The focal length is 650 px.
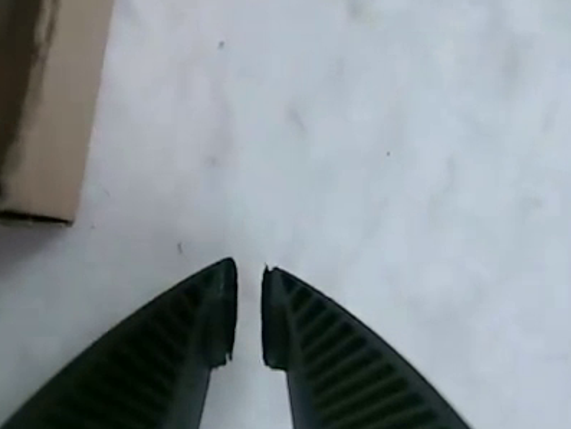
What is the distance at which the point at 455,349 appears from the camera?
14.1 cm

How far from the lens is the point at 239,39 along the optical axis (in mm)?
143

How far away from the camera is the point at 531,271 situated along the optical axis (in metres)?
0.145

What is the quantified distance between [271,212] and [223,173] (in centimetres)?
1.3

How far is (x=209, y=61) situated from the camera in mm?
143

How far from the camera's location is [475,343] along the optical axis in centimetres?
14.2

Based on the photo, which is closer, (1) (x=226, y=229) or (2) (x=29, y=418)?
(2) (x=29, y=418)

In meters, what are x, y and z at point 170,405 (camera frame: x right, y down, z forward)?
(-0.017, 0.029, 0.098)

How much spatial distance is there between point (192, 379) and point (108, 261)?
0.131 ft

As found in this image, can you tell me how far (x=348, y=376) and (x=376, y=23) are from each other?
0.084 meters

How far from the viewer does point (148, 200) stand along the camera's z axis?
140 mm

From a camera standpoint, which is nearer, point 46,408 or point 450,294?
point 46,408

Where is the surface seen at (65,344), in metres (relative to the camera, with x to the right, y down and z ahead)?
(-0.046, 0.027, 0.136)

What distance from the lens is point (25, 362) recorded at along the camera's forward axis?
13.4 cm

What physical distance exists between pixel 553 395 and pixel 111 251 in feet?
0.331

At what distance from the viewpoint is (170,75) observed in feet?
0.466

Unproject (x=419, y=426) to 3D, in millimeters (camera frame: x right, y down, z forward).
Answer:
(18, 29, 89)

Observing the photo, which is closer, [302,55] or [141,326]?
[141,326]

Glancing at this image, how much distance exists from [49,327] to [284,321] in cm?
5.3

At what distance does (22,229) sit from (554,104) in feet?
0.397

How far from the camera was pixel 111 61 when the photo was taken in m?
0.141
